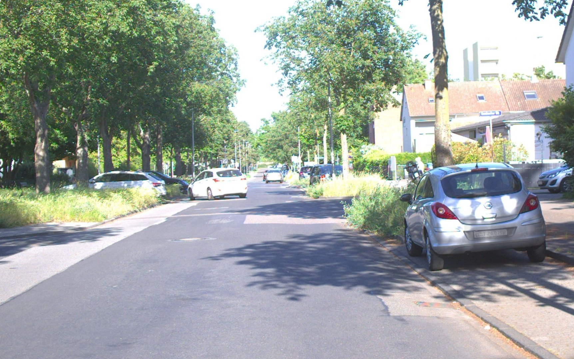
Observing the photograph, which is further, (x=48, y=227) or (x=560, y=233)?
(x=48, y=227)

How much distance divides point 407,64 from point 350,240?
30.2 meters

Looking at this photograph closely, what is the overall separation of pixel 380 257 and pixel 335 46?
32685 millimetres

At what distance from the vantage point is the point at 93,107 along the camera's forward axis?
159 feet

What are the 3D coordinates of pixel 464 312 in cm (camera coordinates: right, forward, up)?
(191, 1232, -143)

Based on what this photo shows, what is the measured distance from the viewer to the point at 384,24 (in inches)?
1981

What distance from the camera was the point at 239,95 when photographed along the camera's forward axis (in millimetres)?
72267

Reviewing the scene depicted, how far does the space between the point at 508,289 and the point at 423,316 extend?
2405 millimetres

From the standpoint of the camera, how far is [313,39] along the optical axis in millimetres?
50857

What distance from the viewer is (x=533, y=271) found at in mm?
15616

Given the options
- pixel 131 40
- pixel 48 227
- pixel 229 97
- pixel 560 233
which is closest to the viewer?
pixel 560 233

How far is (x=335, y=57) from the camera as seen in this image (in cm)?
4911

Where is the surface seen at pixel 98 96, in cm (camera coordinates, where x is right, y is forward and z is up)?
(-793, 4811, 345)

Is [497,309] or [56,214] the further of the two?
[56,214]

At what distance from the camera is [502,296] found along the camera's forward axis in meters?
13.3

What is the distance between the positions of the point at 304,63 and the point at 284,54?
9.88 ft

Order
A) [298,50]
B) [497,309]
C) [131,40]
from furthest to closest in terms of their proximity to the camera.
[298,50]
[131,40]
[497,309]

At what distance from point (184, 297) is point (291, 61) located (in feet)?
133

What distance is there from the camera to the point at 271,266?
1698 cm

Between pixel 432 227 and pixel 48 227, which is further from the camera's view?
pixel 48 227

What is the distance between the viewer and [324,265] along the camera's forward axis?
57.3ft

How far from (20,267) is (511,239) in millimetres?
7717

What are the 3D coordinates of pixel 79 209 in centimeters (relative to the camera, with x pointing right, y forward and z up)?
(-620, 3414, -88)
